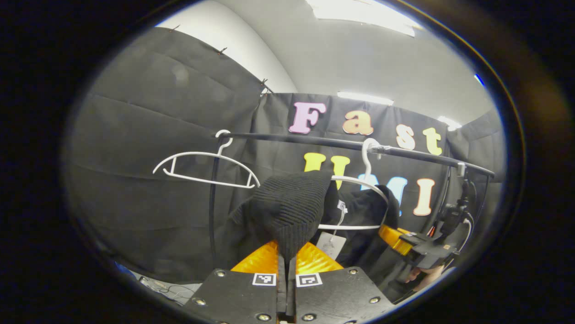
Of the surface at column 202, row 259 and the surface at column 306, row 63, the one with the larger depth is the surface at column 306, row 63.
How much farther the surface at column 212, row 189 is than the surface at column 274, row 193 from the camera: 327 millimeters.
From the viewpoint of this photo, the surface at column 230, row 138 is 479 millimeters away.
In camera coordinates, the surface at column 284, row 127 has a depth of 1204 millimeters.
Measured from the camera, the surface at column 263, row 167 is 1106 millimeters away.
